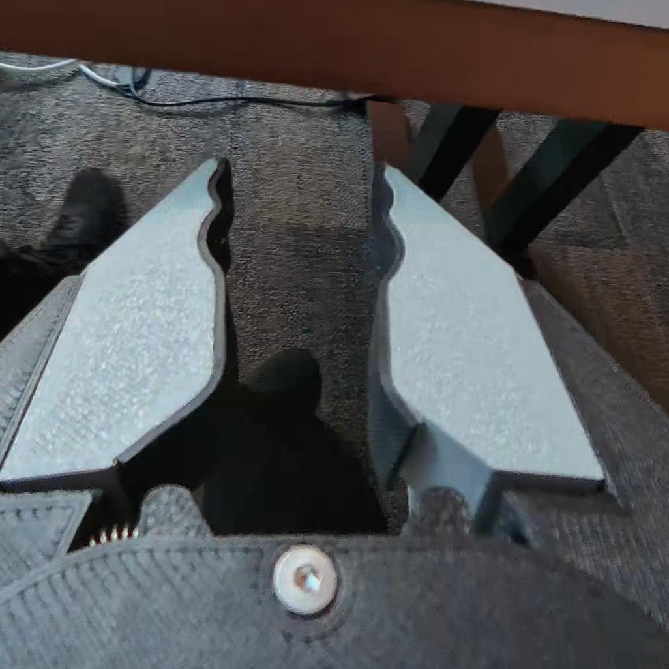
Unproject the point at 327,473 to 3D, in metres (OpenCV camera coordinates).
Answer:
(-0.012, 0.154, 0.683)

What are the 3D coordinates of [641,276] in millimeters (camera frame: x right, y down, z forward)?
(543, -118, 972)

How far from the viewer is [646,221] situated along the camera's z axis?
1024mm

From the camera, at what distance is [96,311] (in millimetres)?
85

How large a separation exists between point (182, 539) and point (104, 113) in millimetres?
1004

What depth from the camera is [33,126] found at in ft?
2.743

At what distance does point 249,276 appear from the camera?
2.695ft

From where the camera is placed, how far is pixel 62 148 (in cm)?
83.3

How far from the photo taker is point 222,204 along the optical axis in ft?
0.358

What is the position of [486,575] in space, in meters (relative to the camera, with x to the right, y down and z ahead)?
(0.014, 0.022, 0.058)

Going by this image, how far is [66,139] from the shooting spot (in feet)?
2.754

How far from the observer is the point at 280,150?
91.4 cm

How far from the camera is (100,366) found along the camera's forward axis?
0.077m
